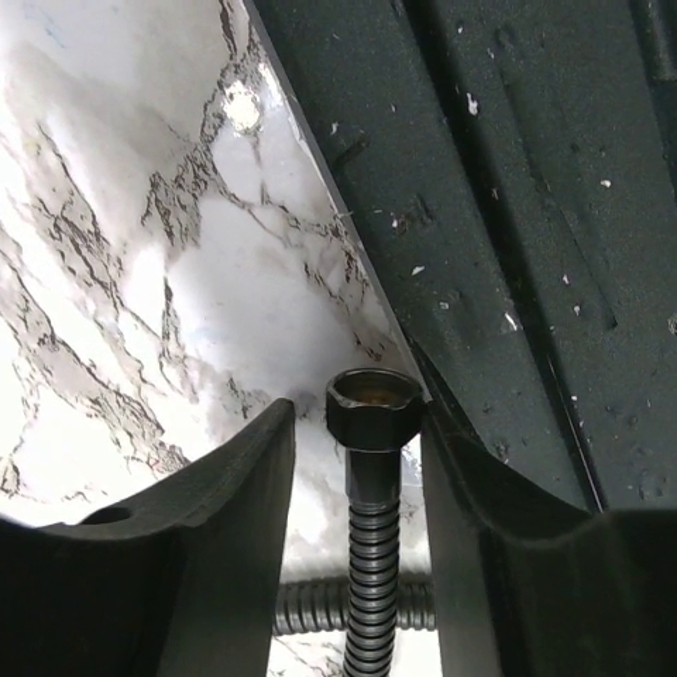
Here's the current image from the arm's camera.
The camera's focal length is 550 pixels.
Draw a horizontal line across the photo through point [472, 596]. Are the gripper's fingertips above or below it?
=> above
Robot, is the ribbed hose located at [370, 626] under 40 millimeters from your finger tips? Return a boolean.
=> false
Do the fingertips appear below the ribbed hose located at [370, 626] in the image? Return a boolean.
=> false
